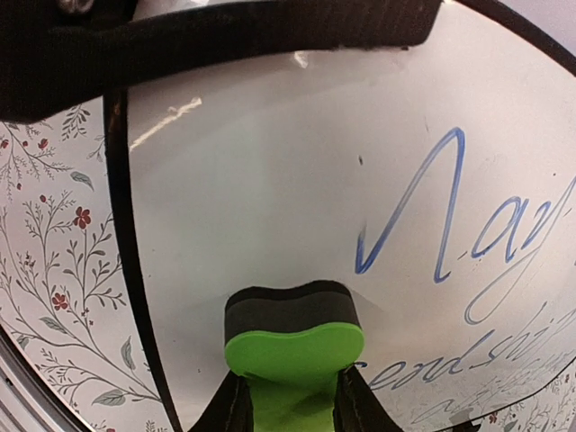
The depth at the green eraser located at (x=292, y=351) is 77 millimeters.
The z-distance from the camera to the spot at (x=161, y=131) is 61 millimeters.
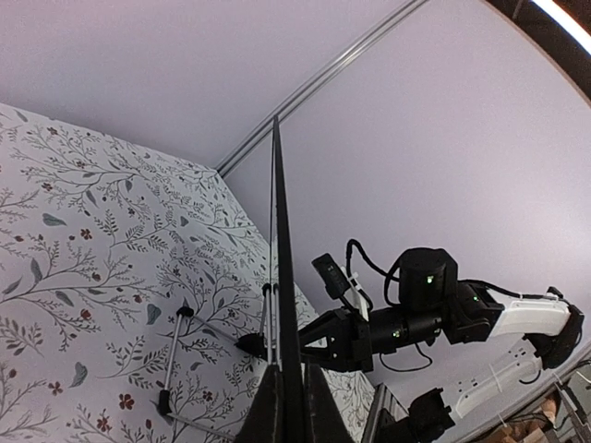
The depth at the spot at (x=228, y=205) is 747 millimeters.
The z-distance from the camera to the spot at (x=510, y=231) is 624 millimeters.
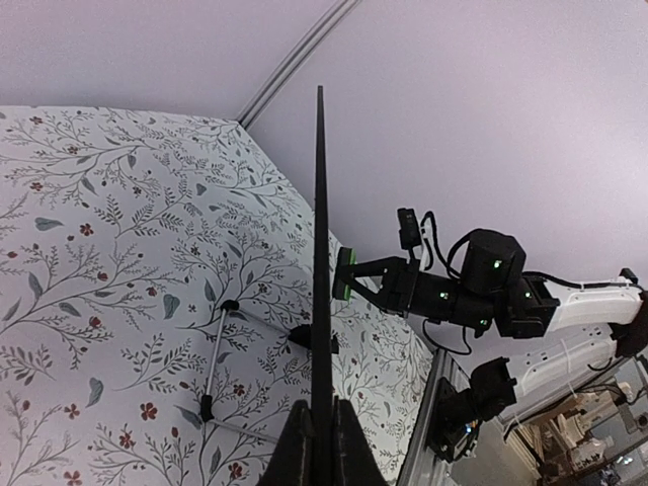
The depth at the eraser located at (x=346, y=274) is 446 millimeters.
The z-distance from the camera to the board located at (x=132, y=294) is 312 millimeters.
